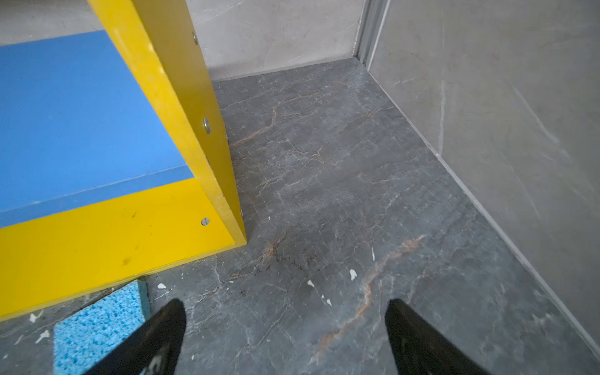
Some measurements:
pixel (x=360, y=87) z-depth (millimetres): 397
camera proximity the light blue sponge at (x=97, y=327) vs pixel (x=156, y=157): pixel (x=156, y=157)
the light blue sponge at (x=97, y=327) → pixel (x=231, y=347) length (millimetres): 128
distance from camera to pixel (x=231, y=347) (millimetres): 199
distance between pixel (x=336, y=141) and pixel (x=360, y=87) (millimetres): 144
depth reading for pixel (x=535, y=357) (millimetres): 192
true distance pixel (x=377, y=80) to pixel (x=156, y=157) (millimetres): 484
